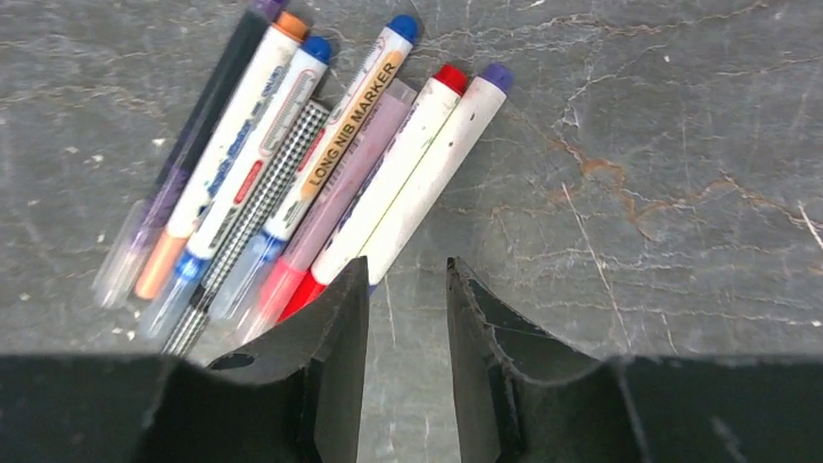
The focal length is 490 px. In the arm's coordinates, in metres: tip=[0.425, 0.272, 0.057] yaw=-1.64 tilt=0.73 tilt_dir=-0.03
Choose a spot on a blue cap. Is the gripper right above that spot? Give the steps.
Blue cap: at (403, 25)
Going straight down, the gripper lands at: (412, 237)
Offset right in the image ≈ -0.002 m
Offset up in the image ≈ 0.077 m
Image right, in the arm's axes = (cos(yaw), sin(yaw)) = (cos(-1.64), sin(-1.64)) = (-0.069, -0.998)
Image up, in the arm's axes = (-sin(yaw), cos(yaw)) = (0.998, -0.069)
Move = offset right × image right + offset up × image up = -0.002 × (-0.069, -0.998) + 0.077 × (0.998, -0.069) = (0.077, -0.003) m
Target = tip + move = (0.425, 0.272) + (0.077, -0.003) = (0.502, 0.269) m
Length of the move = √(0.077² + (-0.003)²) = 0.077 m
Lined up (within 0.02 m)? 0.077 ≥ 0.02, so no
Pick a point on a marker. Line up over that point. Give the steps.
Marker: at (148, 215)
Going straight down, the gripper lands at: (412, 237)
Offset right in the image ≈ -0.101 m
Offset up in the image ≈ 0.009 m
Image right, in the arm's axes = (cos(yaw), sin(yaw)) = (cos(-1.64), sin(-1.64)) = (-0.069, -0.998)
Image up, in the arm's axes = (-sin(yaw), cos(yaw)) = (0.998, -0.069)
Move = offset right × image right + offset up × image up = -0.101 × (-0.069, -0.998) + 0.009 × (0.998, -0.069) = (0.016, 0.100) m
Target = tip + move = (0.425, 0.272) + (0.016, 0.100) = (0.441, 0.372) m
Length of the move = √(0.016² + 0.100²) = 0.101 m
Lined up to begin with (within 0.02 m)? 0.101 ≥ 0.02, so no
